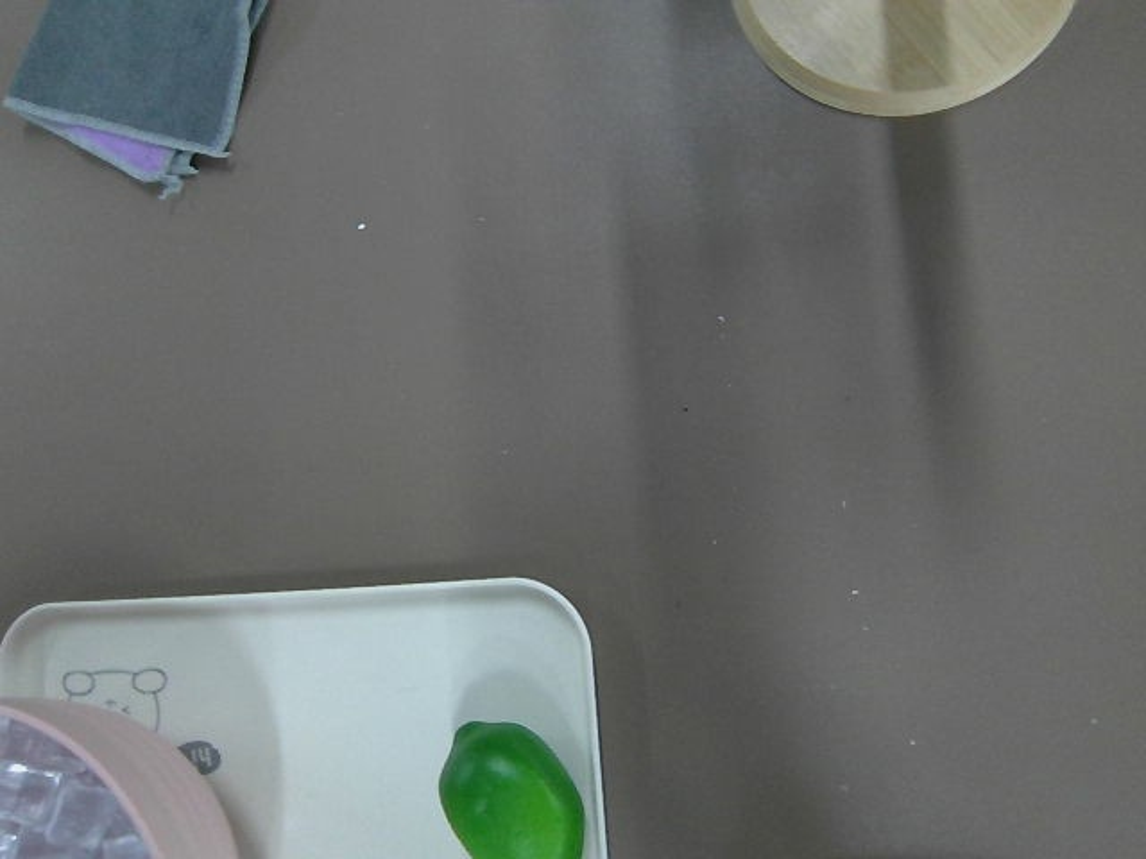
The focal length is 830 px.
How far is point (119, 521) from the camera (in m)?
0.426
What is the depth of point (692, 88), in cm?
38.1
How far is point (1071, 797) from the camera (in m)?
0.328
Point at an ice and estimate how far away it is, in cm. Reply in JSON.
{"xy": [85, 809], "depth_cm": 33.1}
